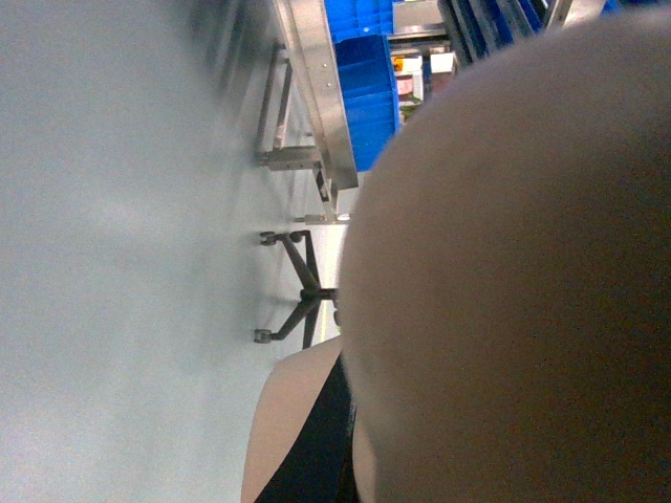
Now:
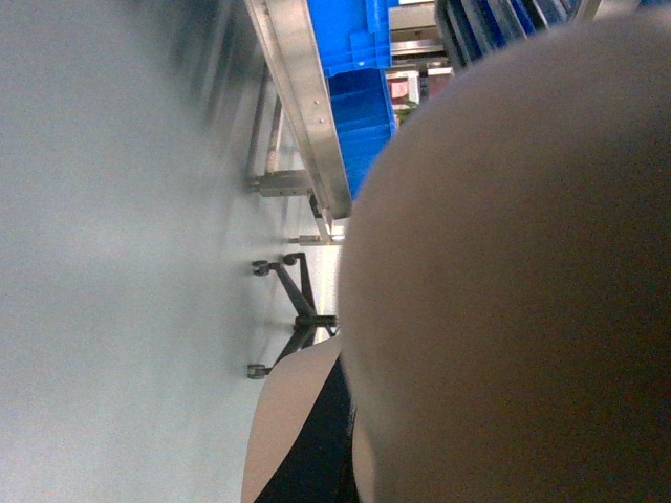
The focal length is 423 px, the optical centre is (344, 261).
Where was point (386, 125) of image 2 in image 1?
[389, 92]
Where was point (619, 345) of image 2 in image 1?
on the gripper
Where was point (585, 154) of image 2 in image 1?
on the gripper
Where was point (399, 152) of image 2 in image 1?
on the gripper
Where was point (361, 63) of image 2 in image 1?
[365, 29]
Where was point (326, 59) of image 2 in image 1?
[334, 24]
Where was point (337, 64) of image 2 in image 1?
[343, 30]
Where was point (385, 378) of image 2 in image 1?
on the gripper
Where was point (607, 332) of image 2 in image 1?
on the gripper
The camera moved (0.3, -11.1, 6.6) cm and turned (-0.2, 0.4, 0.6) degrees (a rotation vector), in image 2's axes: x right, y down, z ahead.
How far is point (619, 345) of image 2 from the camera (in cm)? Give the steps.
Match in image 1: it moves with the camera, so can't triangulate
Depth by eye ≈ 5.1 cm
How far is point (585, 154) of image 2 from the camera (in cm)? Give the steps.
Match in image 1: it moves with the camera, so can't triangulate
Depth by eye ≈ 5.2 cm
